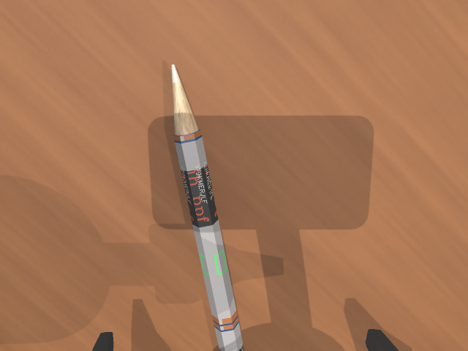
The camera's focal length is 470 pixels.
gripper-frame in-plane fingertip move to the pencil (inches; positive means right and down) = [-0.4, -0.9]
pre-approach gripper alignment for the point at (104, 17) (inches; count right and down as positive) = [-1.6, -3.4]
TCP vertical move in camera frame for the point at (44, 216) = up
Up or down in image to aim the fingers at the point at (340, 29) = up
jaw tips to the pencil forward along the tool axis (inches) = 1.2
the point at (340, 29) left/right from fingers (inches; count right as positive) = 1.3
